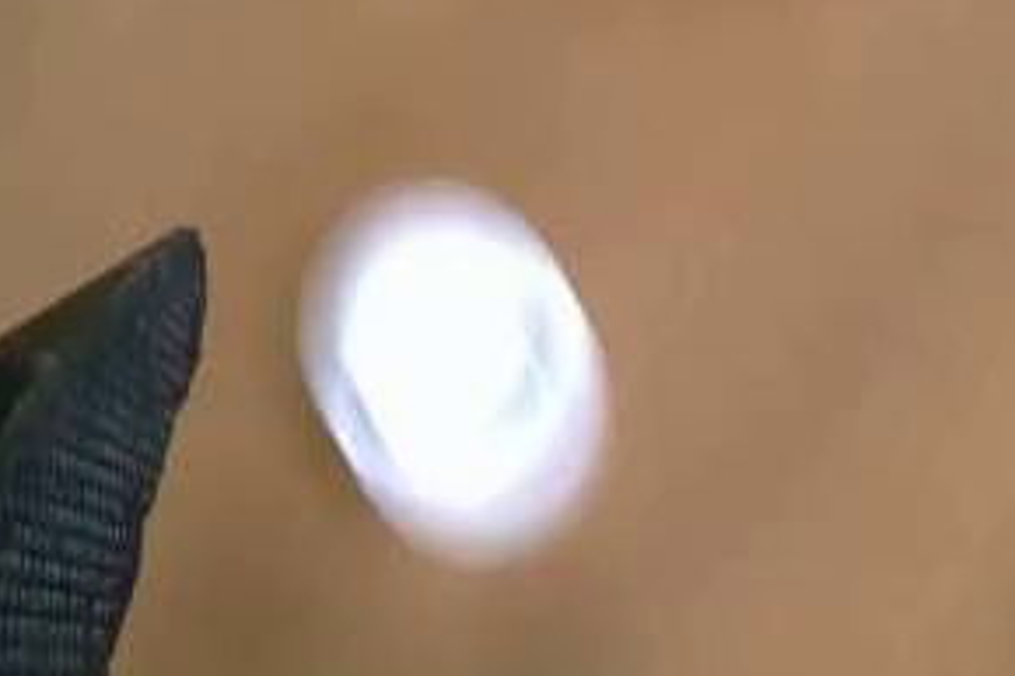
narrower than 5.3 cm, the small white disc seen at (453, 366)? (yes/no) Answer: No.
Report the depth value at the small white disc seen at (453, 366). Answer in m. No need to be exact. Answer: 0.38 m.
